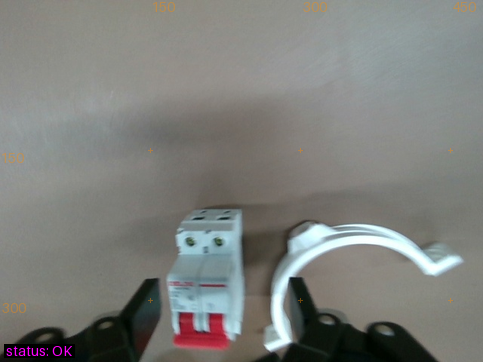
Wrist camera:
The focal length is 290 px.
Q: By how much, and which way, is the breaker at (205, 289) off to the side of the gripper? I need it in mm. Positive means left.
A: +10
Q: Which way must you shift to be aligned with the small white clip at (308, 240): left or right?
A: right
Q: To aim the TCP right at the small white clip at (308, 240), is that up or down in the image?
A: up
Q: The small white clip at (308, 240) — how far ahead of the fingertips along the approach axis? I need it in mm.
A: 40
